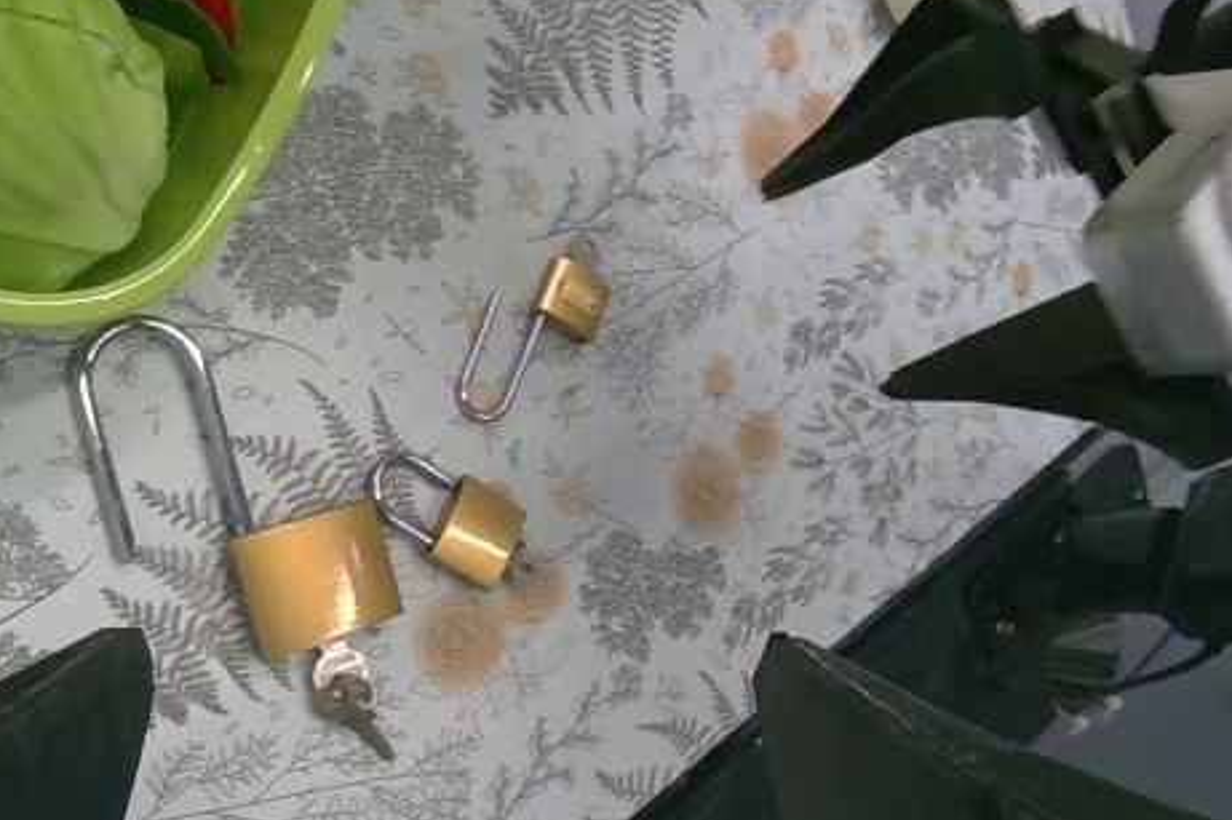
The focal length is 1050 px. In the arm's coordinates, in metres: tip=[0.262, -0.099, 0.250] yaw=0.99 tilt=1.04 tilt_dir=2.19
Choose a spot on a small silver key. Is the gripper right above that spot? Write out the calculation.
Small silver key: pixel (343, 693)
Going straight down, the gripper lands at: (93, 616)
Offset right in the image ≈ 0.087 m
Offset up in the image ≈ -0.028 m
Image right, in the arm's axes = (cos(yaw), sin(yaw)) = (cos(0.99), sin(0.99)) = (0.549, 0.836)
Image up, in the arm's axes = (-sin(yaw), cos(yaw)) = (-0.836, 0.549)
Move = offset right × image right + offset up × image up = 0.087 × (0.549, 0.836) + (-0.028) × (-0.836, 0.549) = (0.071, 0.057) m
Goal = tip + move = (0.262, -0.099) + (0.071, 0.057) = (0.333, -0.042) m
Distance to move = √(0.071² + 0.057²) = 0.091 m
Lined up (within 0.02 m)? 0.091 ≥ 0.02, so no
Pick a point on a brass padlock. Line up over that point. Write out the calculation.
Brass padlock: pixel (575, 295)
Going straight down, the gripper lands at: (93, 616)
Offset right in the image ≈ 0.186 m
Offset up in the image ≈ 0.132 m
Image right, in the arm's axes = (cos(yaw), sin(yaw)) = (cos(0.99), sin(0.99)) = (0.549, 0.836)
Image up, in the arm's axes = (-sin(yaw), cos(yaw)) = (-0.836, 0.549)
Move = offset right × image right + offset up × image up = 0.186 × (0.549, 0.836) + 0.132 × (-0.836, 0.549) = (-0.008, 0.228) m
Goal = tip + move = (0.262, -0.099) + (-0.008, 0.228) = (0.254, 0.129) m
Distance to move = √((-0.008)² + 0.228²) = 0.228 m
Lined up already (within 0.02 m)? 0.228 ≥ 0.02, so no
